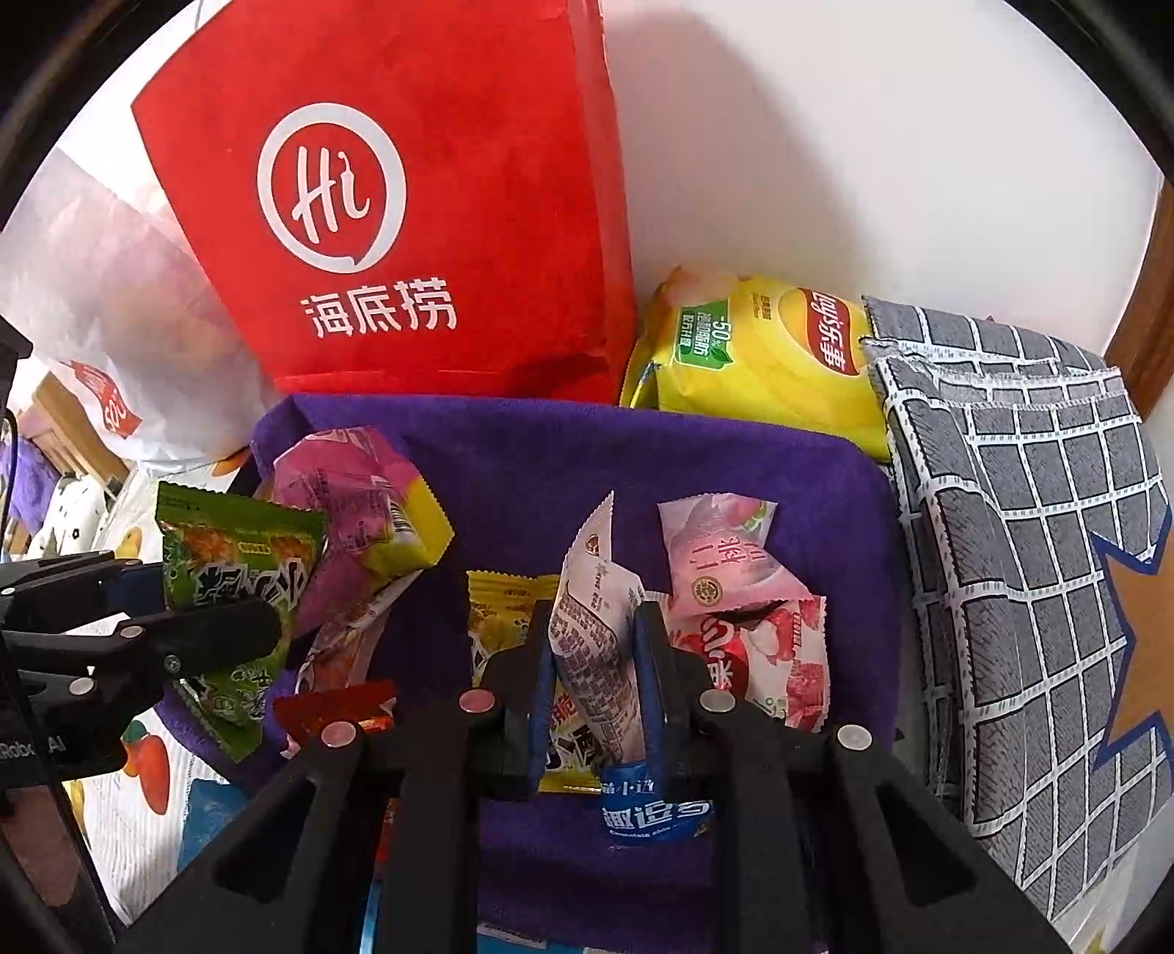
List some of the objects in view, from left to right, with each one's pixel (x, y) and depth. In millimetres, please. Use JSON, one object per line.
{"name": "pink candy packet", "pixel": [386, 525], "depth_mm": 154}
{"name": "yellow snack packet", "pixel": [502, 606], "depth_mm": 131}
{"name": "purple cloth bin", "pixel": [515, 481], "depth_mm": 217}
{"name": "blue snack packet", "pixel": [632, 810], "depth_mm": 107}
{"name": "yellow snack packet", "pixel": [712, 343], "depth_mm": 204}
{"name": "pink candy packet", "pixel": [719, 562], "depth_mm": 158}
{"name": "red snack packet", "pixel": [776, 661], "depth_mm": 138}

